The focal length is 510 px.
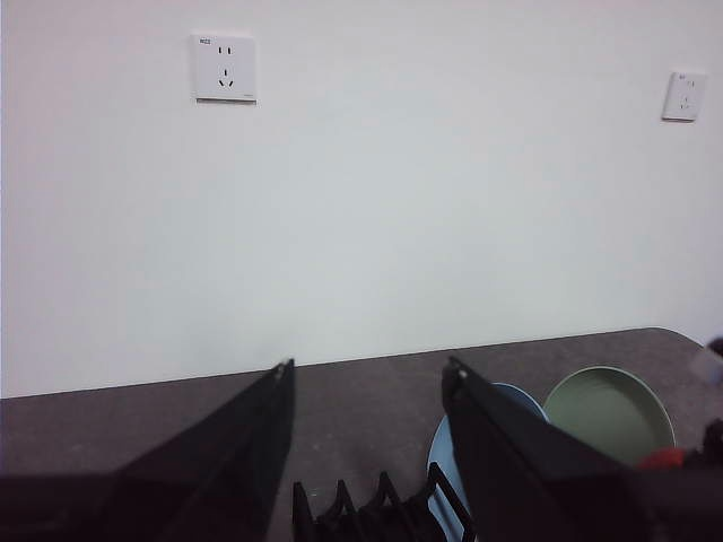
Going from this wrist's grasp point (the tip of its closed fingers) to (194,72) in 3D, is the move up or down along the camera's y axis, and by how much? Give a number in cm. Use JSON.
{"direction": "up", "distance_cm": 30.9}

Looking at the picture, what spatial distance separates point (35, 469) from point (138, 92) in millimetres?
529

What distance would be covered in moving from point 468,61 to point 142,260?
1.994 ft

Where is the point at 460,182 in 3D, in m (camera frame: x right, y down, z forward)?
(0.160, -0.159, 0.909)

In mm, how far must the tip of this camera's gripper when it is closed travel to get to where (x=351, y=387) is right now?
787

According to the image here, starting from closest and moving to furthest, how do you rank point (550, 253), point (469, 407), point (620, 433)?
1. point (469, 407)
2. point (620, 433)
3. point (550, 253)

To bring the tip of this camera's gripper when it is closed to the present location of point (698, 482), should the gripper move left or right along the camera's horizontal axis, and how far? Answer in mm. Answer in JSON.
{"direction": "right", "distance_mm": 36}

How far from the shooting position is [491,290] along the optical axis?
1.019 metres

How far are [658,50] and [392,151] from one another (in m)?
0.516

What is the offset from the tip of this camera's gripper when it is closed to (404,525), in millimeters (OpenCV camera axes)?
(40, 265, 459)

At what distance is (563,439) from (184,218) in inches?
31.11

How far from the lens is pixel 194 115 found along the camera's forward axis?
2.461ft

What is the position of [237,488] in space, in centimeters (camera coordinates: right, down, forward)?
(-2.3, 3.8, 9.0)

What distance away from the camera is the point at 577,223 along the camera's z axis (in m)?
1.010

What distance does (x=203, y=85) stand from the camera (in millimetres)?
738

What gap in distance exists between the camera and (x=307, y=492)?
0.674 m

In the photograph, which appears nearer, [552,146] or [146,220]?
[146,220]

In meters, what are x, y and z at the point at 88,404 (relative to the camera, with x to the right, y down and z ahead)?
(-0.446, 0.211, 0.818)

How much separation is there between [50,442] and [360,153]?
0.629 m

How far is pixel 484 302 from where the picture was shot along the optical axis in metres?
1.025

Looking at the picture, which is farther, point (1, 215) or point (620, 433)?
point (1, 215)

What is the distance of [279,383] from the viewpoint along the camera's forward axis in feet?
0.374

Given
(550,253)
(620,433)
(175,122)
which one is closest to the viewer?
(620,433)

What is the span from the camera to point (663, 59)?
92.4 cm

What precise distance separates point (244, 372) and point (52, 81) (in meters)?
0.534

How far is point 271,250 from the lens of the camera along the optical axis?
33.86 inches

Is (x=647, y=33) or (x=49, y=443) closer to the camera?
(x=49, y=443)
